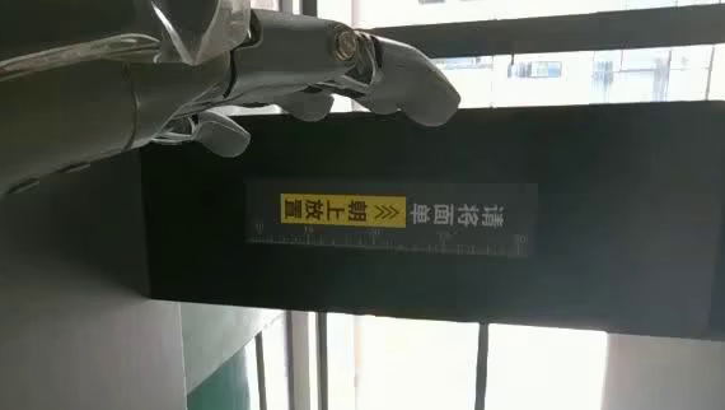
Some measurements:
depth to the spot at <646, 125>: 11.7 inches
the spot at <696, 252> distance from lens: 11.9 inches
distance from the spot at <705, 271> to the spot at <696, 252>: 0.5 inches
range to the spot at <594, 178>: 12.0 inches
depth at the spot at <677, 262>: 12.0 inches
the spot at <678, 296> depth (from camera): 12.1 inches
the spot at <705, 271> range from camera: 11.9 inches
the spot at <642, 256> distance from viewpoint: 12.1 inches
